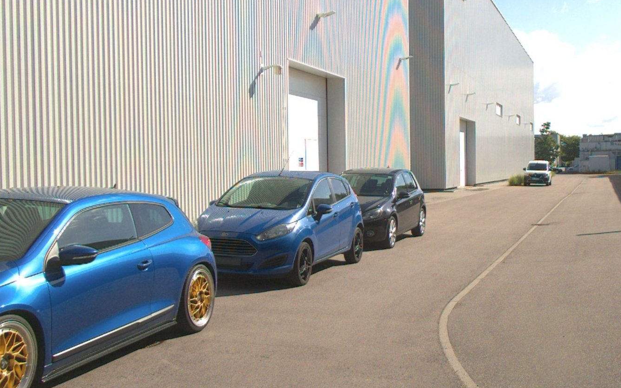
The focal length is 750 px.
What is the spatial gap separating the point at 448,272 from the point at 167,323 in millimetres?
5510

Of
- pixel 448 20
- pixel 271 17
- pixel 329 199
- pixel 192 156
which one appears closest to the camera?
pixel 329 199

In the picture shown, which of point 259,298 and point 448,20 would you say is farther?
point 448,20

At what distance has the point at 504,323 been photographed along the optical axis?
7.56 m

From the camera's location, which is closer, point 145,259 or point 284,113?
point 145,259

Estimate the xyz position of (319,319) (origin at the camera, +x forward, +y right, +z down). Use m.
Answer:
(7.96, 0.09, 1.26)

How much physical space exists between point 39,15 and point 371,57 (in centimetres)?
1852

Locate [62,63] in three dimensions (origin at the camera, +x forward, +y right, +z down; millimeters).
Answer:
(12721, -4113, -2073)

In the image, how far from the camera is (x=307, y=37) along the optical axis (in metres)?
23.0

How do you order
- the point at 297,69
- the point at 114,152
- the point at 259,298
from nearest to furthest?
the point at 259,298, the point at 114,152, the point at 297,69

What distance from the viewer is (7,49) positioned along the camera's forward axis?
37.8 ft

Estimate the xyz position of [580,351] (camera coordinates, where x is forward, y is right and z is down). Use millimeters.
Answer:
(6244, 2271, 1269)

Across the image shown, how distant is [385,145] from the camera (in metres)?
31.1

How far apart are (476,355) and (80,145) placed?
8860 millimetres

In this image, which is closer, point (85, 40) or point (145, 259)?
point (145, 259)

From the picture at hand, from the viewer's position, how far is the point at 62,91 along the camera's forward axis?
12699 millimetres

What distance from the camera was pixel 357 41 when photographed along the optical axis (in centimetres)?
2762

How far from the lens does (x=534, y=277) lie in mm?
10438

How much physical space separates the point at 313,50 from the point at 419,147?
828 inches

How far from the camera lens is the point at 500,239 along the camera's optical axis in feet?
54.0

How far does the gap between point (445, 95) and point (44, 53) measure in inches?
1304

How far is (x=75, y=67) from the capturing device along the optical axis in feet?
42.5

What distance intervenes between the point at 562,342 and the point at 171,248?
3.57m
